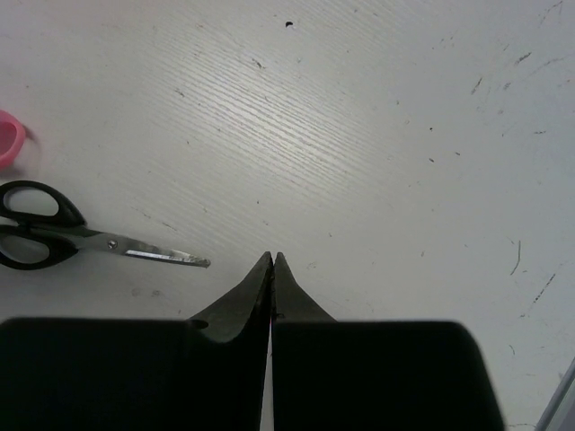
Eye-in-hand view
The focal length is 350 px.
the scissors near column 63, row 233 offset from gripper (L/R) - 157 mm left
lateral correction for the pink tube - Left
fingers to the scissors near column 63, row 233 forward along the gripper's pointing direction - 71 mm
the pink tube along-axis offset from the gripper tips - 111 mm
